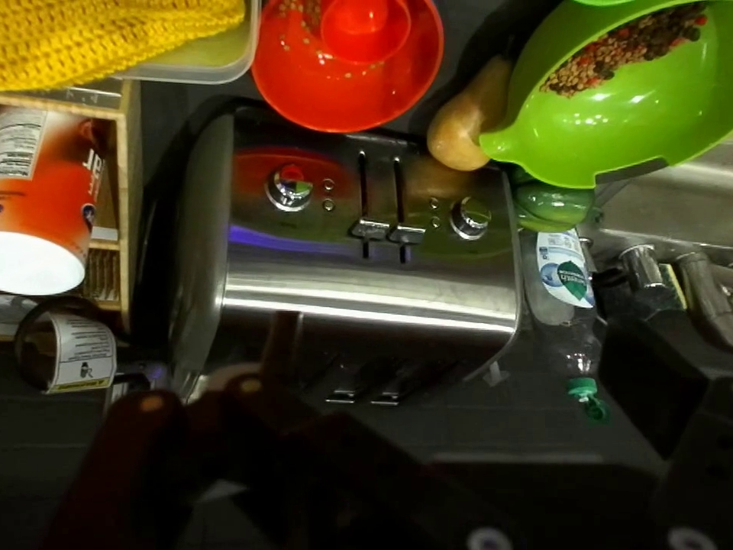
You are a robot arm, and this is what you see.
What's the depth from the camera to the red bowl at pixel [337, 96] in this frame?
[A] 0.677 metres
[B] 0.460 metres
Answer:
B
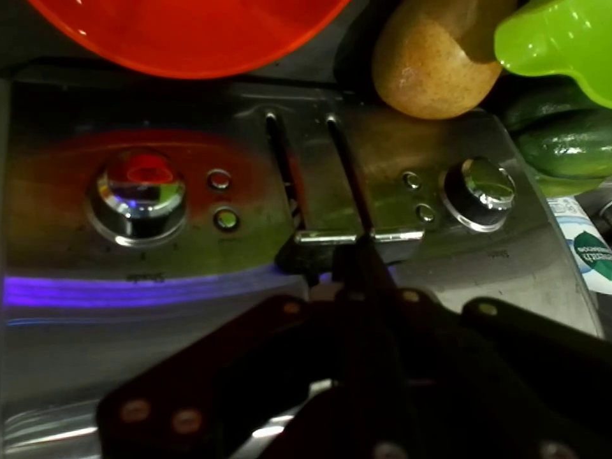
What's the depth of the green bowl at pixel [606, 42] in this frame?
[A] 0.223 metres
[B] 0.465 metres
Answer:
A
